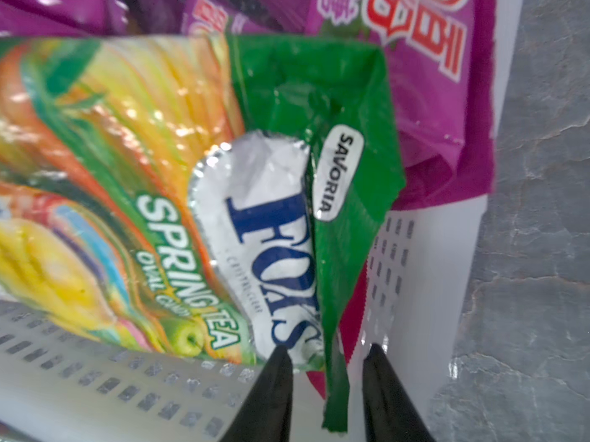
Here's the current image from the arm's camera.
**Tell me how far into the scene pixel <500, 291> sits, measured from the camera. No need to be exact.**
I'd say 17 centimetres.

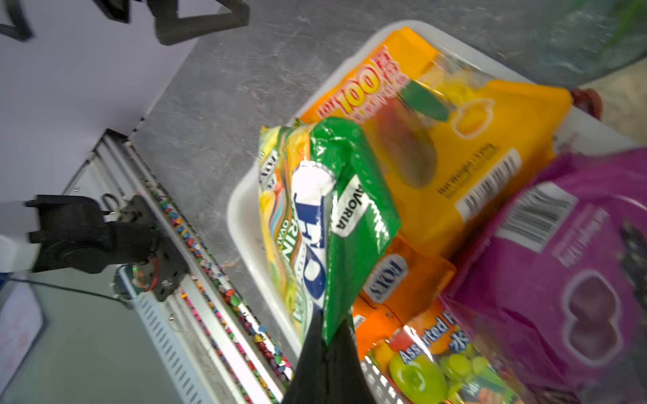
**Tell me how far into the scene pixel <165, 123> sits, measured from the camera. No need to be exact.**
I'd say 45 centimetres.

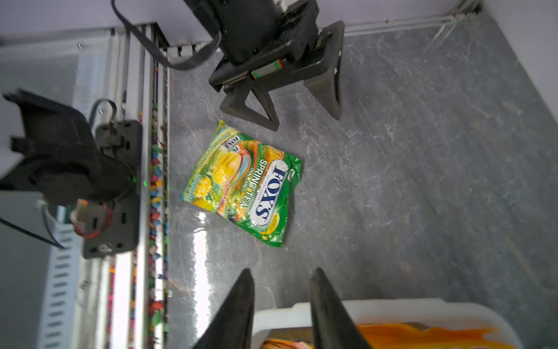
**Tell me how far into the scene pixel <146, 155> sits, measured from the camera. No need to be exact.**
I'd say 32 centimetres.

